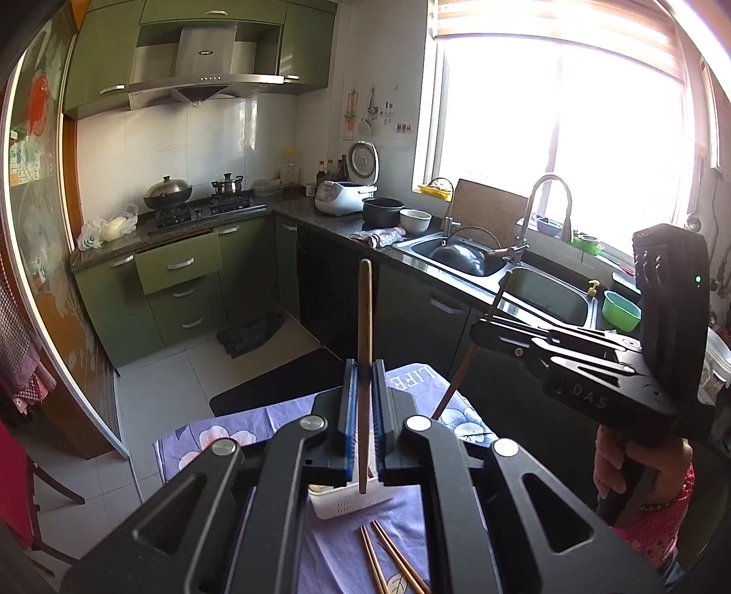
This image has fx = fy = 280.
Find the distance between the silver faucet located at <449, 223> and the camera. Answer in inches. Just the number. 50.0
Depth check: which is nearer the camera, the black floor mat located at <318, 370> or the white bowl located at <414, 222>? white bowl
